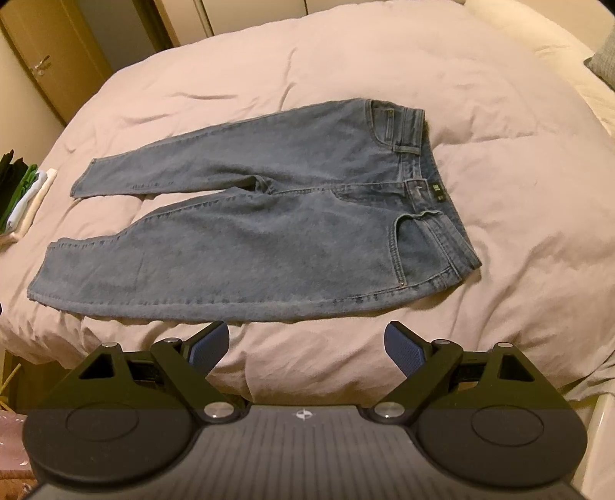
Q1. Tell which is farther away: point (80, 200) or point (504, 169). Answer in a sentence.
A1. Looking at point (80, 200) and point (504, 169), the one further back is point (80, 200).

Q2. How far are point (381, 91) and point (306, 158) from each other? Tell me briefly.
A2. Straight-line distance, point (381, 91) to point (306, 158): 25 centimetres.

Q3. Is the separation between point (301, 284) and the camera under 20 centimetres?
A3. no

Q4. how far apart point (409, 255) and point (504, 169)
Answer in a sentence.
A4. Between point (409, 255) and point (504, 169), the distance is 26 centimetres.

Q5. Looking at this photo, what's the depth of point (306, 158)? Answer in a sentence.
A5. Along the camera's viewing axis, point (306, 158) is 53 centimetres out.

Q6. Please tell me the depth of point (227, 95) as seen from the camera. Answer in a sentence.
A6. Judging by eye, point (227, 95) is 74 centimetres from the camera.

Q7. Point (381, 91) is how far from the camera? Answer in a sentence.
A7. Point (381, 91) lies at roughly 54 centimetres from the camera.

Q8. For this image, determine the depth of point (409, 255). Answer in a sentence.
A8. Judging by eye, point (409, 255) is 38 centimetres from the camera.

